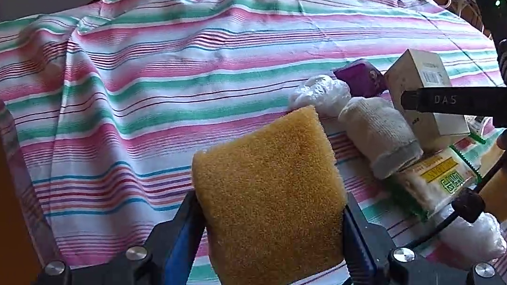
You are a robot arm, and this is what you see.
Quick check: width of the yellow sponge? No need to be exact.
6cm

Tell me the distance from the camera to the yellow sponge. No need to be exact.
10cm

